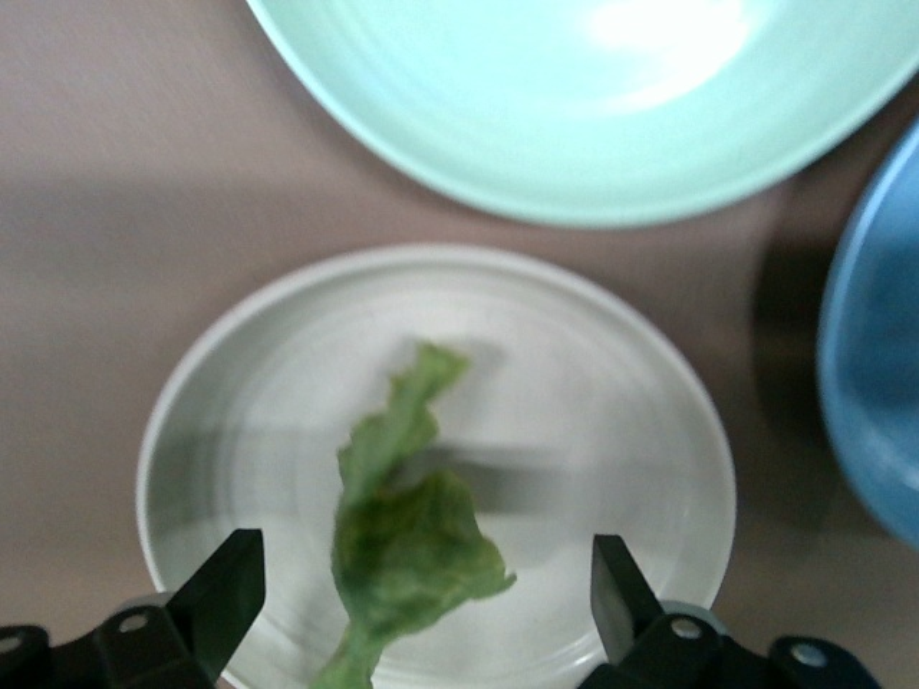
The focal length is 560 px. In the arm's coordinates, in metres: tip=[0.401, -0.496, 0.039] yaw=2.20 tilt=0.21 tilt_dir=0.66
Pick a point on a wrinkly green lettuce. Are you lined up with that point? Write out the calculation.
Wrinkly green lettuce: pixel (402, 531)
Where the gripper would land: (429, 554)
Error right in the picture ≈ -0.009 m
Error up in the picture ≈ 0.005 m
Picture right, in the arm's axes = (cos(yaw), sin(yaw)) = (cos(2.20), sin(2.20)) = (-0.589, 0.808)
Picture up, in the arm's axes = (-sin(yaw), cos(yaw)) = (-0.808, -0.589)
Move = error right · picture right + error up · picture up = -0.009 · (-0.589, 0.808) + 0.005 · (-0.808, -0.589) = (0.001, -0.010) m
Target = tip + move = (0.401, -0.496) + (0.001, -0.010) = (0.402, -0.506) m
Distance to move = √(0.001² + (-0.010)²) = 0.010 m
Lined up (within 0.02 m)? 0.010 < 0.02, so yes
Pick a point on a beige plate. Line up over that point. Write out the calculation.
Beige plate: pixel (603, 416)
Where the gripper would land: (429, 554)
Error right in the picture ≈ 0.058 m
Error up in the picture ≈ 0.032 m
Picture right, in the arm's axes = (cos(yaw), sin(yaw)) = (cos(2.20), sin(2.20)) = (-0.589, 0.808)
Picture up, in the arm's axes = (-sin(yaw), cos(yaw)) = (-0.808, -0.589)
Move = error right · picture right + error up · picture up = 0.058 · (-0.589, 0.808) + 0.032 · (-0.808, -0.589) = (-0.060, 0.028) m
Target = tip + move = (0.401, -0.496) + (-0.060, 0.028) = (0.341, -0.468) m
Distance to move = √((-0.060)² + 0.028²) = 0.066 m
Lined up before moving (within 0.02 m)? 0.066 ≥ 0.02, so no
